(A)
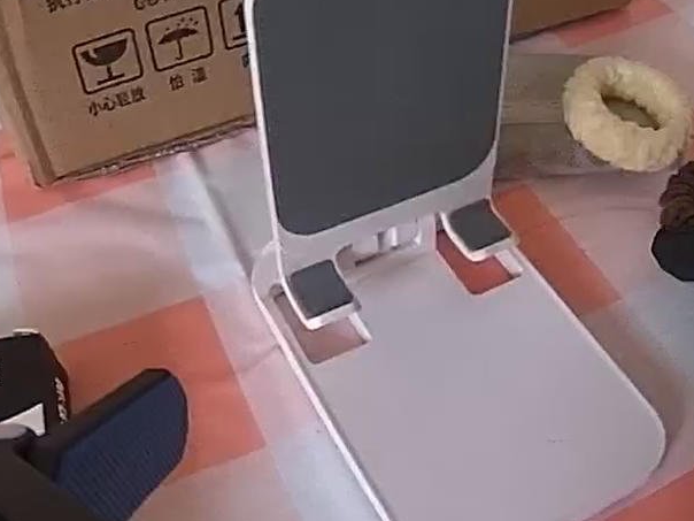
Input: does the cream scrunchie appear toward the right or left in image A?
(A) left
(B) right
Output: B
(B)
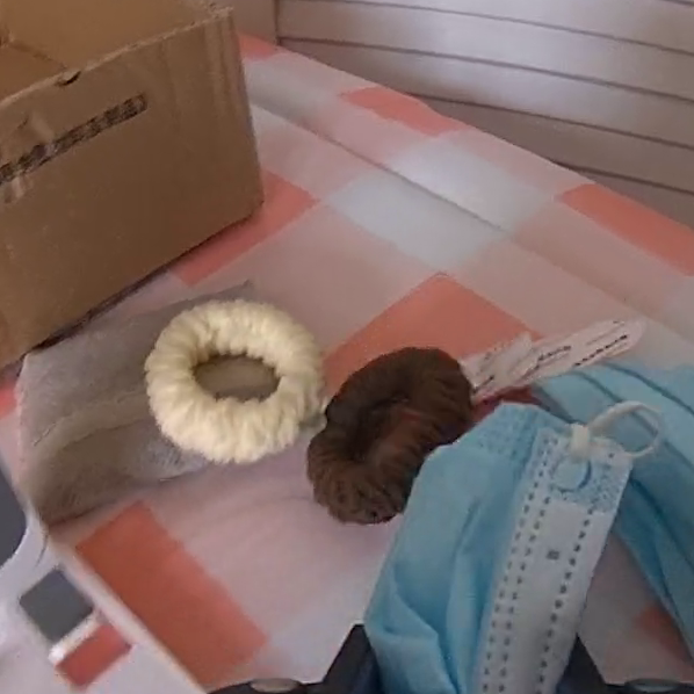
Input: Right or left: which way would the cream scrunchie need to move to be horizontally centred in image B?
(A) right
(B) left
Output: A
